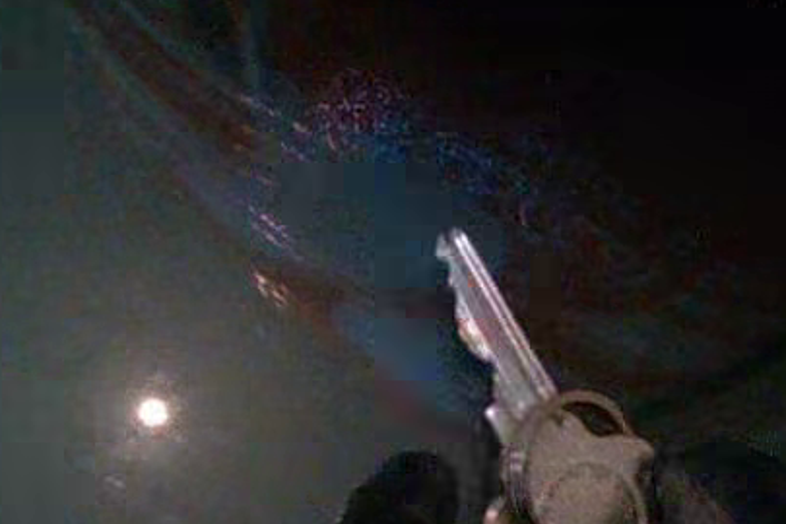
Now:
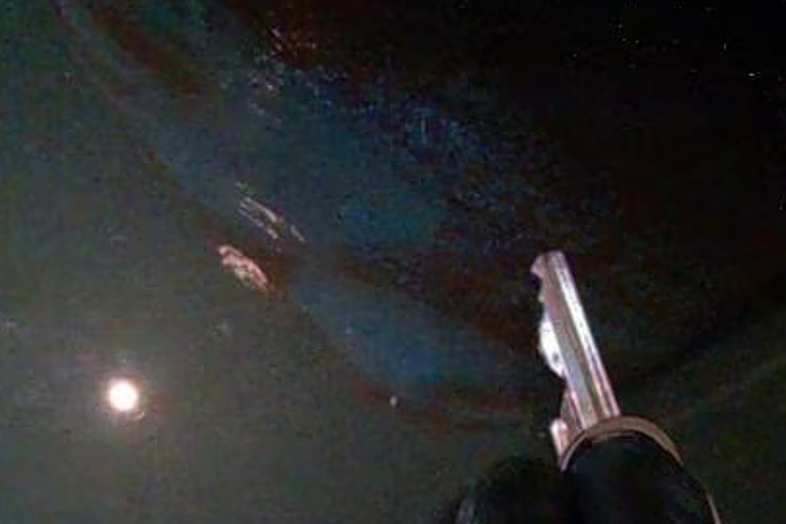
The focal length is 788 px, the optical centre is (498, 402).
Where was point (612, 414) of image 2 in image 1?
moved
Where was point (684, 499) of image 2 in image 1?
on the gripper
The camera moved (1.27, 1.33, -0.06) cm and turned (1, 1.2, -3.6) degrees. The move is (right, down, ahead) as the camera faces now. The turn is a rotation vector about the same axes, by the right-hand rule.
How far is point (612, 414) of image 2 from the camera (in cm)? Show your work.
Same point in image 1: it moved, so can't triangulate
Depth ≈ 10.6 cm
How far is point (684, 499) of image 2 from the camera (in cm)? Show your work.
Same point in image 1: it moves with the camera, so can't triangulate
Depth ≈ 7.9 cm
